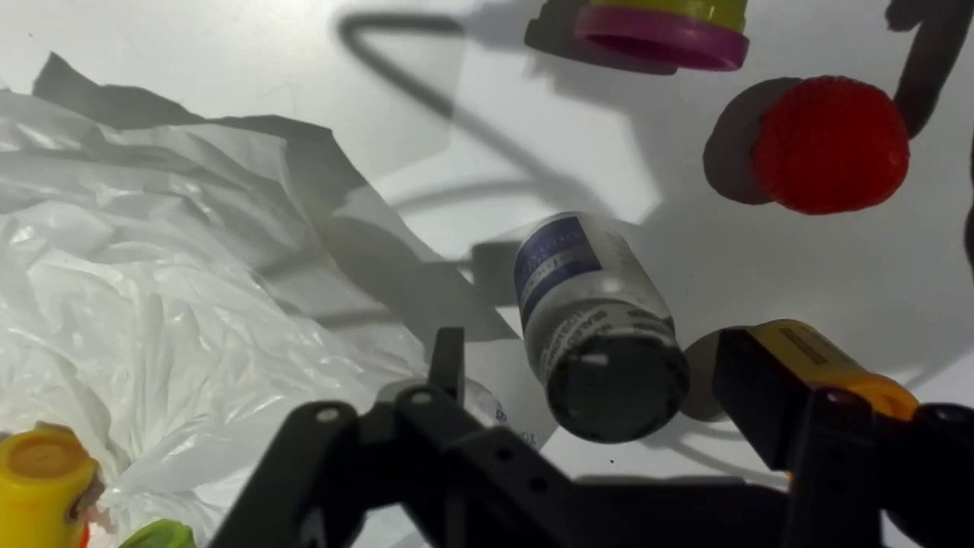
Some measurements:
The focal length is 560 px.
Input: Width of the bottle please. Reply in plain English.
Output: The real width of the bottle is roughly 2 in.
Input: What's the camera's distance to the bottle? Reply in plain English.
Output: In this image, the depth of the bottle is roughly 7 in.
